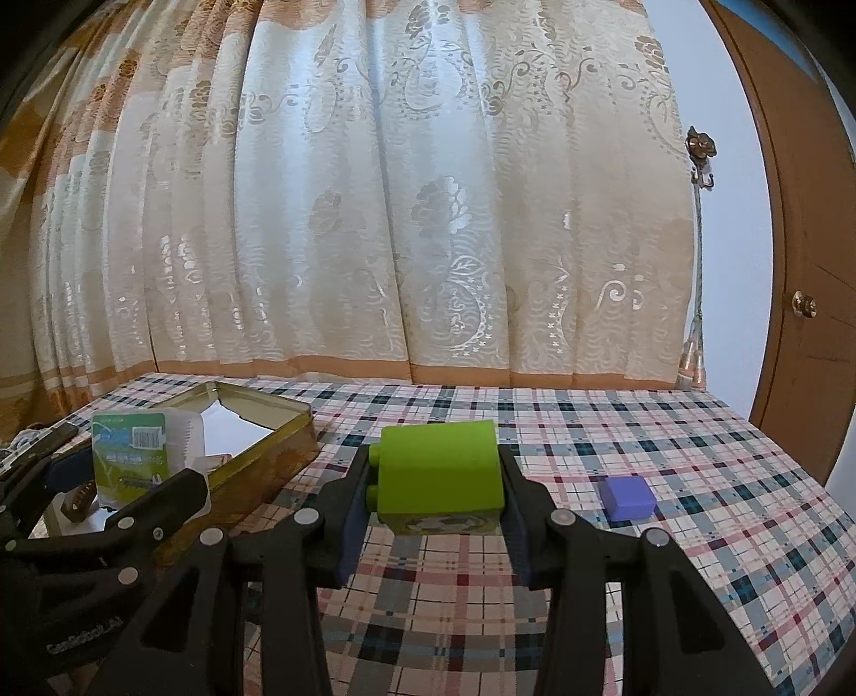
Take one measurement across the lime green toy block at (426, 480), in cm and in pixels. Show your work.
Physical span ≈ 3.8 cm
Edges: (376, 483), (502, 476)
Span in pixels = √((502 - 376)² + (483 - 476)²) = 126 px
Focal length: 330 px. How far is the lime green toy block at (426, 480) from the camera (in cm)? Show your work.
Distance from the camera = focal length · physical span / span in pixels = 330 · 3.8 / 126 = 10.0 cm
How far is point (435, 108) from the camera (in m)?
0.352
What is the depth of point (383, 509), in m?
0.089
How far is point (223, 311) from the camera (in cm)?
49.8
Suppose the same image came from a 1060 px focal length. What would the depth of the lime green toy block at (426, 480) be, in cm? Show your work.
Distance from the camera = focal length · physical span / span in pixels = 1060 · 3.8 / 126 = 32.0 cm
